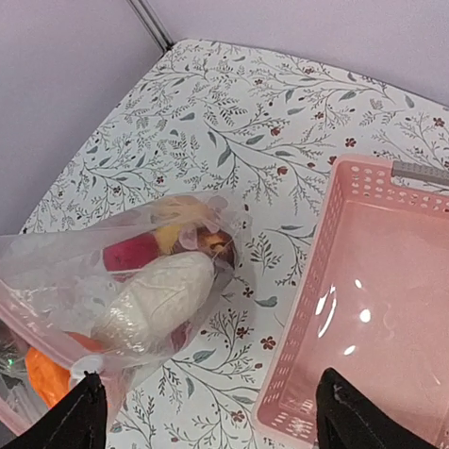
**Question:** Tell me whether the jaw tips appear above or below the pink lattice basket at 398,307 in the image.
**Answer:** below

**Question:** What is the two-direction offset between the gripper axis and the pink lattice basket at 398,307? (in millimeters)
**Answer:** right: 214 mm, then down: 126 mm

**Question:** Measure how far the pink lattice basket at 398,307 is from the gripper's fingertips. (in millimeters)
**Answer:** 304 mm

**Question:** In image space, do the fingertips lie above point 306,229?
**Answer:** no

